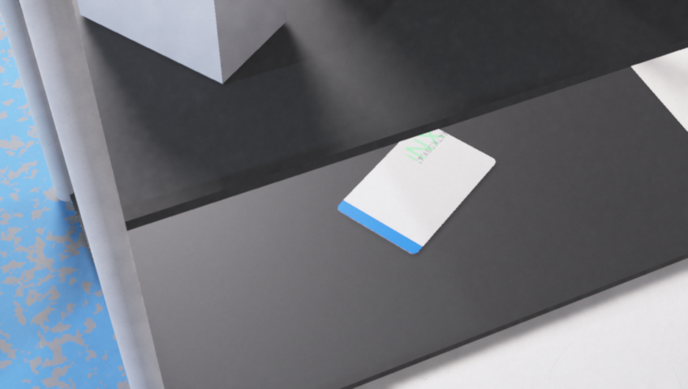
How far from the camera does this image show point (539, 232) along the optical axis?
0.597 meters

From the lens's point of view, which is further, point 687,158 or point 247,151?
point 687,158

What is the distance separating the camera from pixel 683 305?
57.4 cm

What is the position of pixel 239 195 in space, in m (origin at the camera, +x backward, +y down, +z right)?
(-0.611, 0.001, -0.059)

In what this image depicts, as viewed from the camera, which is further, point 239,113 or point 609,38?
point 609,38

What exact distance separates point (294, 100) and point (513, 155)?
0.826ft

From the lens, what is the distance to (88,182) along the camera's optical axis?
0.342 m

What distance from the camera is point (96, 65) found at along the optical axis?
1.385ft

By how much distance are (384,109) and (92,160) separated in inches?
4.79

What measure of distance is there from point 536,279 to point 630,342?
2.29 inches

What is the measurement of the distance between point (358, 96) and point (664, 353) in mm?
246

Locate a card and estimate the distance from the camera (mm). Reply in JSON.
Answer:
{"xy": [416, 188], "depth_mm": 615}

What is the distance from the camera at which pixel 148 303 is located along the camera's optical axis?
1.850ft

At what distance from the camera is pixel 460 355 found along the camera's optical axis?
0.553m

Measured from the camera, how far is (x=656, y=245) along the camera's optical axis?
23.31 inches

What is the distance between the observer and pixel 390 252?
58.7 cm

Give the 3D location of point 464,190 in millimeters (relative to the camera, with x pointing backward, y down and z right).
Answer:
(-614, -2, 69)
